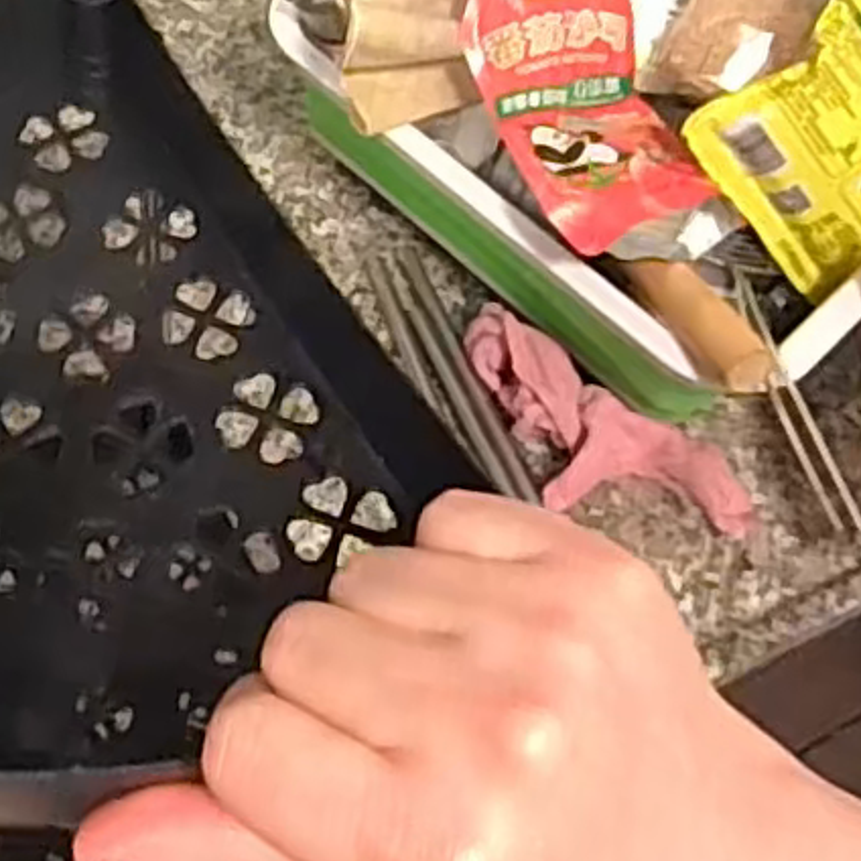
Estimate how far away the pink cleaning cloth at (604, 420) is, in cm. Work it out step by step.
Edge pixels: (463, 340), (750, 526)
Real size: about 18.5 cm
Apparent size = sqrt((750 - 463)^2 + (526 - 340)^2) = 342 px
Focal length: about 1190 px
Distance = focal length * real size / apparent size = 1190 * 18.5 / 342 = 64.4 cm
